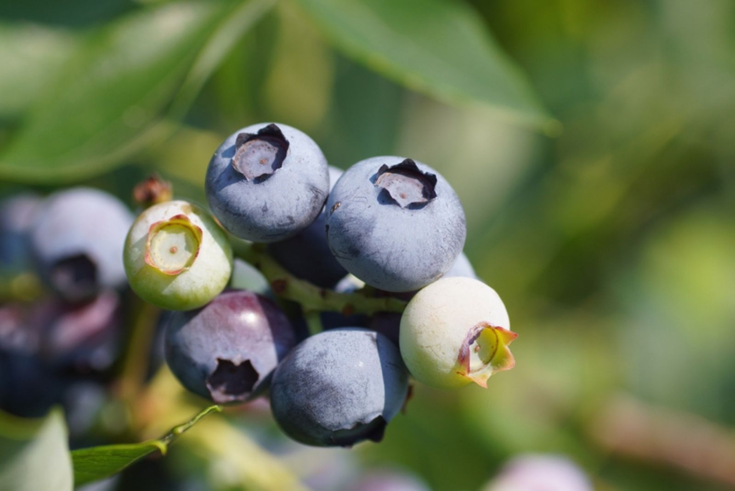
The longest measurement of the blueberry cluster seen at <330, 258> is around 1.7 in.
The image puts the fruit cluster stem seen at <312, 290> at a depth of 5.4 in.
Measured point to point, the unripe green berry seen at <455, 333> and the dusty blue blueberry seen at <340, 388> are 0.5 in apart.
